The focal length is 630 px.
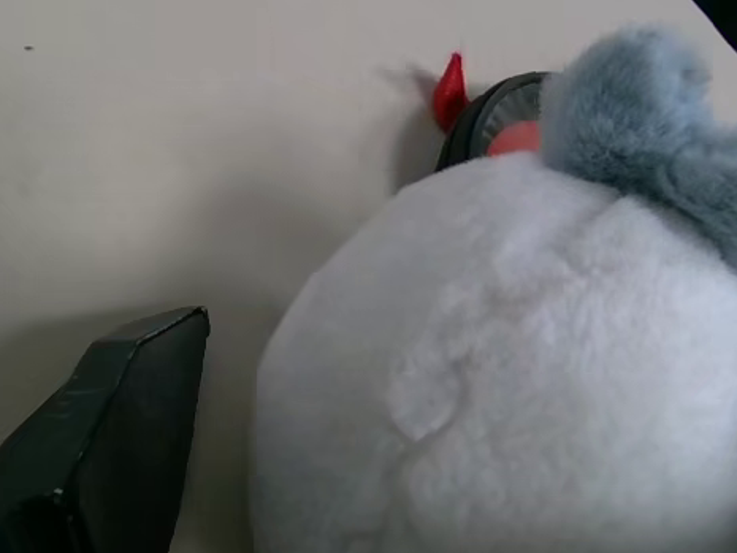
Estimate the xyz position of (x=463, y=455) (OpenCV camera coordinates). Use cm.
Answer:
(1.0, 1.9, 6.6)

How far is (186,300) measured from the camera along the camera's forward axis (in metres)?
0.110

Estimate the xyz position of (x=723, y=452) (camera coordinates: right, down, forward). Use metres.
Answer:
(0.038, 0.019, 0.067)

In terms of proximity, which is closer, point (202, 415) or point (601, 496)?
point (601, 496)

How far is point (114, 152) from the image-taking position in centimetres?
11.4

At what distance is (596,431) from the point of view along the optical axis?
0.067 meters

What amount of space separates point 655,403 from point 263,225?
8.1 cm

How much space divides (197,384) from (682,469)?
0.064 m

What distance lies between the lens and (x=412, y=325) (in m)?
0.070

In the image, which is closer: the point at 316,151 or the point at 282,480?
the point at 282,480

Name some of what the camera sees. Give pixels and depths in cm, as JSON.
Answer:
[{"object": "close fluffy toy", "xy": [533, 390], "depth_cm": 6.8}]

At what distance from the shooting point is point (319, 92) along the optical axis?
15.5 centimetres

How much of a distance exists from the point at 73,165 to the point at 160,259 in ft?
0.074

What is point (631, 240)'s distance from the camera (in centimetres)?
7.6

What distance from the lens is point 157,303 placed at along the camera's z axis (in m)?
0.107

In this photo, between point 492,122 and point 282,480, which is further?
point 492,122

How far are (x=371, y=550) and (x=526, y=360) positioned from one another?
1.05 inches

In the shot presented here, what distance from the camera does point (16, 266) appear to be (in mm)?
96
